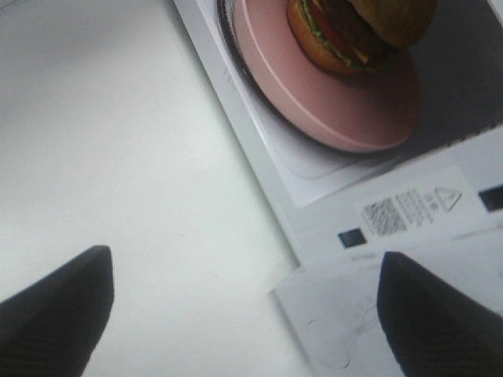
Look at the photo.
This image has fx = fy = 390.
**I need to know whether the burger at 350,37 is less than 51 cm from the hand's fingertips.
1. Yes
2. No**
1.

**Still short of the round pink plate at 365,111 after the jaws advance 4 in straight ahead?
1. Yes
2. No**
1.

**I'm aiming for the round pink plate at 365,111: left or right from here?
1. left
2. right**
2.

